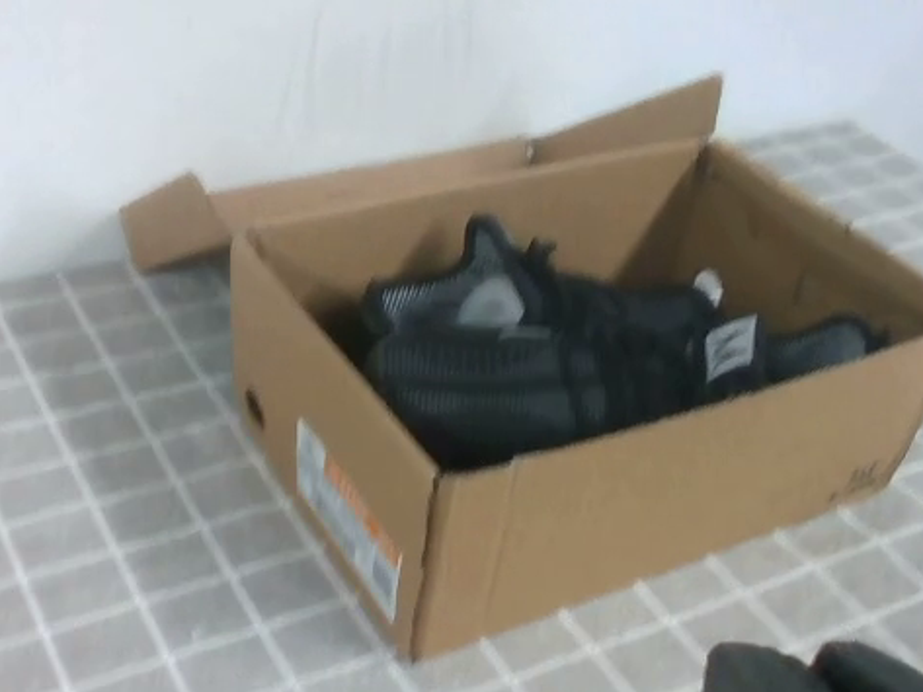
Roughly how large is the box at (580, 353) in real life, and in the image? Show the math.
Physical size ≈ 34.9 cm
Edge pixels: (273, 465), (876, 246)
Size in pixels = √((876 − 273)² + (465 − 246)²) = 642 px
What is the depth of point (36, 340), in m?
0.751
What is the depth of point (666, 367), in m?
0.580
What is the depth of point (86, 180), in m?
0.786
